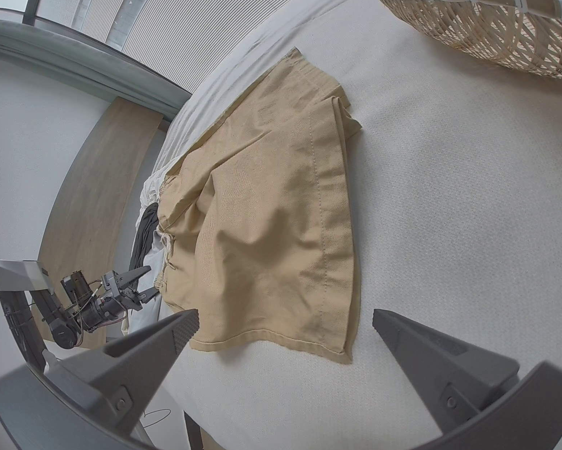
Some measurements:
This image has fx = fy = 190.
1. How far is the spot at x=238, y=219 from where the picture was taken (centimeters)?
Roughly 15.1 cm from the viewpoint.
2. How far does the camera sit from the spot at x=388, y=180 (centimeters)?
About 12.1 cm from the camera.
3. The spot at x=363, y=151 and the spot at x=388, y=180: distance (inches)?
1.4 in
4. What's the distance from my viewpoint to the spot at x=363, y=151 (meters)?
0.140 m from the camera.
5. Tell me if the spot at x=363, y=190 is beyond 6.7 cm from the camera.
Yes
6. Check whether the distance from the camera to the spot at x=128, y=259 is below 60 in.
Yes
